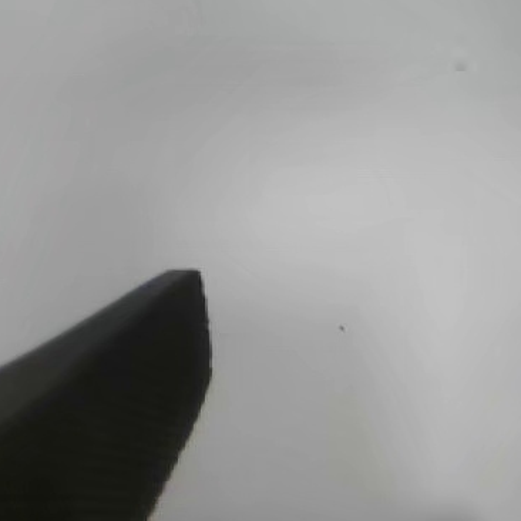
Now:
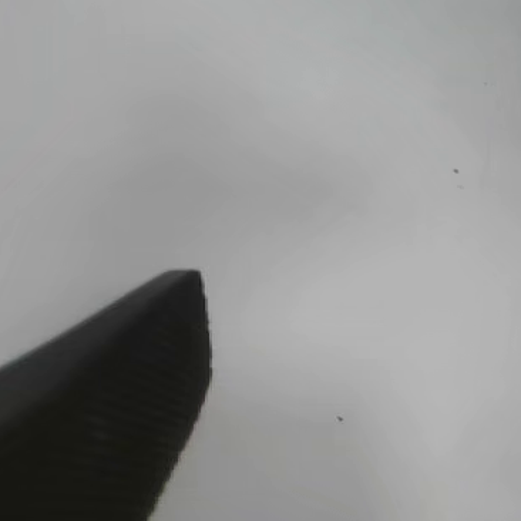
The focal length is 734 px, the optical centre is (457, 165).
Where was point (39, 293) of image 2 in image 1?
[14, 198]
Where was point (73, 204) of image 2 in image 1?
[44, 99]
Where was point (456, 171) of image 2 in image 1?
[460, 66]
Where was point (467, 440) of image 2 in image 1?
[468, 356]
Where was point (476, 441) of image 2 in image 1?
[477, 358]
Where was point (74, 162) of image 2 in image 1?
[42, 52]
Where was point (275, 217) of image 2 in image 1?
[264, 116]
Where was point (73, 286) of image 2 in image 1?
[50, 191]
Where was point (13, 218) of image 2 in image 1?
out of view
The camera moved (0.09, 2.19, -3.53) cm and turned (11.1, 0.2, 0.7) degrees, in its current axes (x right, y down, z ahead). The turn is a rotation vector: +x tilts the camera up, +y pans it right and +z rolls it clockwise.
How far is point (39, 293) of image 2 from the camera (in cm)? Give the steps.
Match in image 1: (14, 198)
Lens distortion: small
With the camera's turn undone = (14, 198) rotated by (-11.1, -0.2, -0.7) degrees = (-1, 349)
Parallax in y = 349 - 293 = 56 px
Pixels from centre = 349 - 165 = 184 px
Depth = (focal length * move down - pixels from centre * move ahead) / parallax = (734 * 2.19 - 184 * (-3.53)) / 56 = (1607.46 - (-649.52)) / 56 = 2256.98 / 56 = 40.3 cm
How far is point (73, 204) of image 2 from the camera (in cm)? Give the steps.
Match in image 1: (44, 99)
Lens distortion: small
With the camera's turn undone = (44, 99) rotated by (-11.1, -0.2, -0.7) degrees = (40, 247)
Parallax in y = 247 - 204 = 43 px
Pixels from centre = 247 - 165 = 82 px
Depth = (focal length * move down - pixels from centre * move ahead) / parallax = (734 * 2.19 - 82 * (-3.53)) / 43 = (1607.46 - (-289.46)) / 43 = 1896.92 / 43 = 44.1 cm
